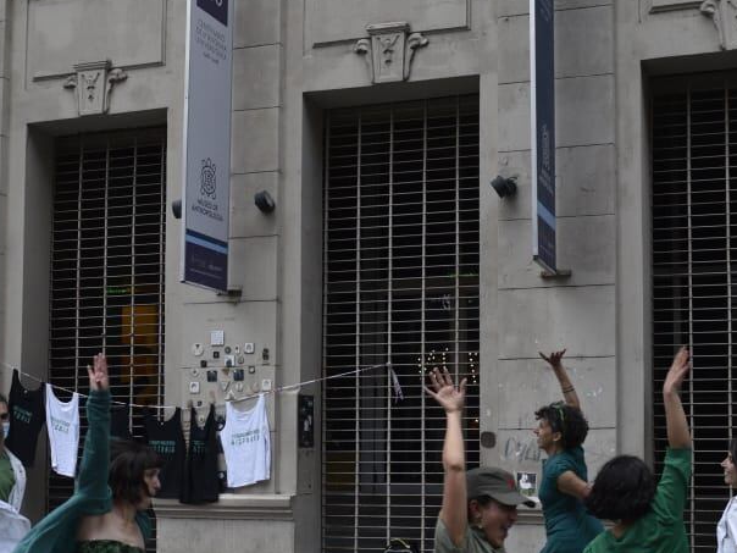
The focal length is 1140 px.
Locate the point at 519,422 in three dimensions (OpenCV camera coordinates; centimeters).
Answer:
(133, 129, 999)

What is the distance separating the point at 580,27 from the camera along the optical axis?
33.9 ft

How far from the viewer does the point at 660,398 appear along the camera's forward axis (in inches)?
397

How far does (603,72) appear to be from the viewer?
33.5ft

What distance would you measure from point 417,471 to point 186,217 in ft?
10.5

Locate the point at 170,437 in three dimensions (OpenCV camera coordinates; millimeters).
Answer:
(-1890, 1544, 10938)

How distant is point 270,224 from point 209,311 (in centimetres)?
104

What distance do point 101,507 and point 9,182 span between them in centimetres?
827

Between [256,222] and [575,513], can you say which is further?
[256,222]

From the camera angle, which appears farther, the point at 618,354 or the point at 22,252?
the point at 22,252

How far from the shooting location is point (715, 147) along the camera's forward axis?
10.4 metres

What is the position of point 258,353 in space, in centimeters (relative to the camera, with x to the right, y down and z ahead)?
(-105, 74, 1093)

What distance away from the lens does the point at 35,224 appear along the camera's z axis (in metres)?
12.6

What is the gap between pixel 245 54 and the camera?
1151 centimetres

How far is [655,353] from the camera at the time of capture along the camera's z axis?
10.2 m

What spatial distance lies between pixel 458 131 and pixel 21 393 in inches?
200

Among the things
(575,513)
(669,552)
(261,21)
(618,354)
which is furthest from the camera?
(261,21)

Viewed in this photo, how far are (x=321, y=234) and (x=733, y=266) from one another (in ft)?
13.1

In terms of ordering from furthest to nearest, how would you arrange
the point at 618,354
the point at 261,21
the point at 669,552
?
1. the point at 261,21
2. the point at 618,354
3. the point at 669,552

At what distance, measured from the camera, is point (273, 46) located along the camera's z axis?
1140 cm

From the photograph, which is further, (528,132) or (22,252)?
(22,252)

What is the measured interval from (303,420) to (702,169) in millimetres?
4369

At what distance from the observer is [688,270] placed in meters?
10.2
